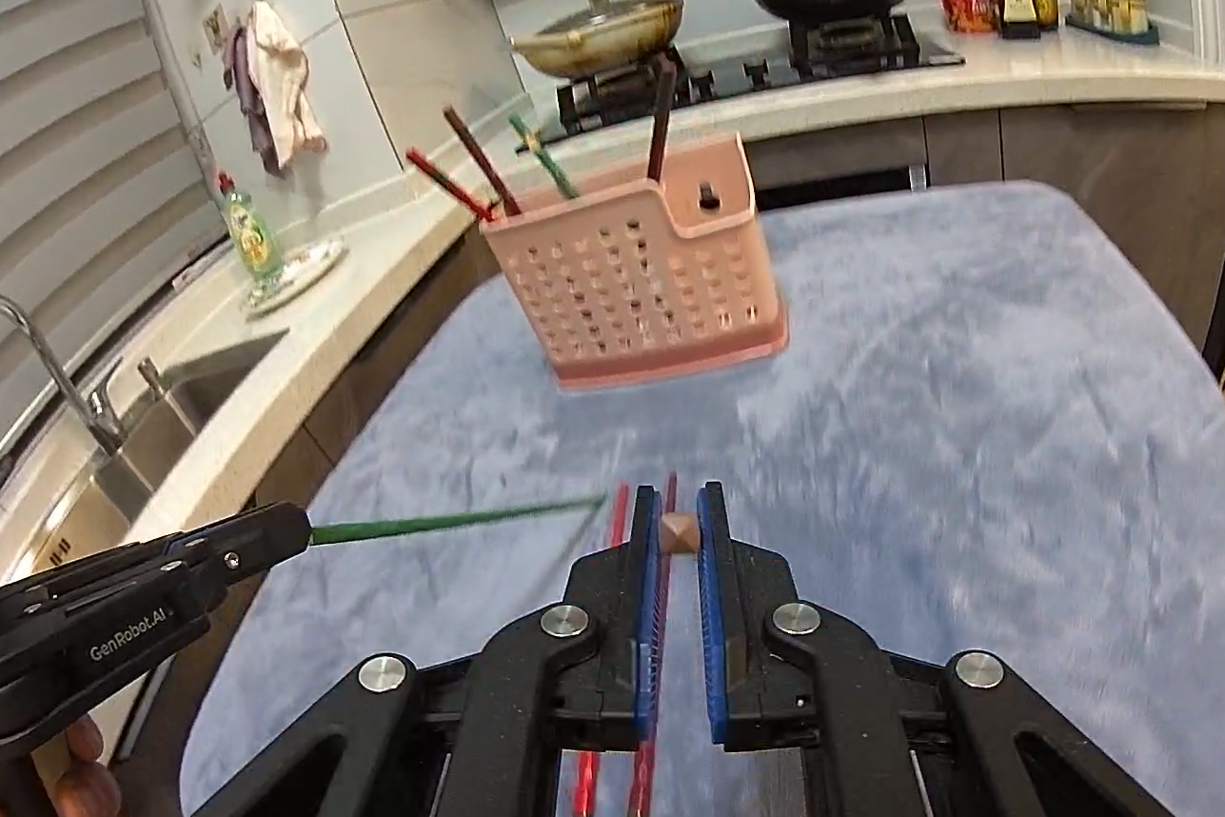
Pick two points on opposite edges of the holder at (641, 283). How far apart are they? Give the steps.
Physical size ≈ 15.7 cm
Edge pixels: (606, 169), (661, 377)
Size in pixels = √((661 - 606)² + (377 - 169)²) = 215 px
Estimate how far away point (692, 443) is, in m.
0.367
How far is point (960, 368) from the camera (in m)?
0.344
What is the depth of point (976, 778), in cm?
4.7
